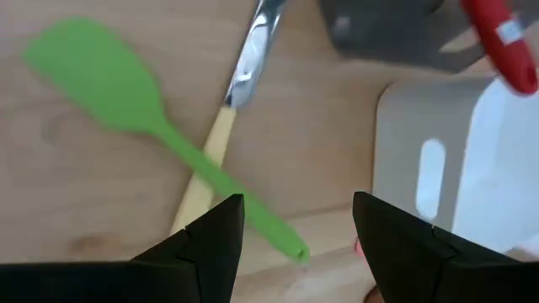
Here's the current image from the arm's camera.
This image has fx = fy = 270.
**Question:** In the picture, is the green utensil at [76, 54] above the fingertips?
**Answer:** Yes.

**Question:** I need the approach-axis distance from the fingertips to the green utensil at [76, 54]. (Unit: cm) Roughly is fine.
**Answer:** 5cm in the pointing direction.

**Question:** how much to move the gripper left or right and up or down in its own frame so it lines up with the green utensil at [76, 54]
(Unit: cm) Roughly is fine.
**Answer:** It's 11cm left and 6cm up in the gripper's frame.

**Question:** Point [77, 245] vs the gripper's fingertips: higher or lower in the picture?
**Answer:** In the picture, point [77, 245] appears lower than the gripper's fingertips.

